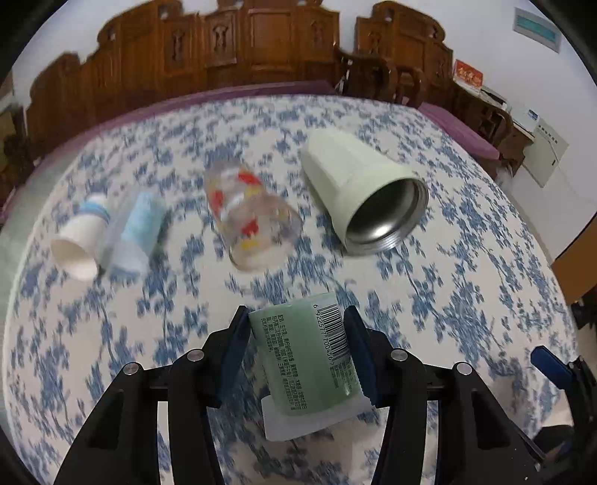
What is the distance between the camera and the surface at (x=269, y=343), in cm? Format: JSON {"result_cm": 10.7}
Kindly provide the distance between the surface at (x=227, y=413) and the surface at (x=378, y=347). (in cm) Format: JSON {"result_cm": 12.7}
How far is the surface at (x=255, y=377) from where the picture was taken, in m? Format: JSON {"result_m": 0.151}
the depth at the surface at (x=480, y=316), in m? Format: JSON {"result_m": 0.183}
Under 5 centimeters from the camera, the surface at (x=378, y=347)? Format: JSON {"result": false}
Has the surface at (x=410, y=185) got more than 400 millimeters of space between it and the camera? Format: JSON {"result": false}
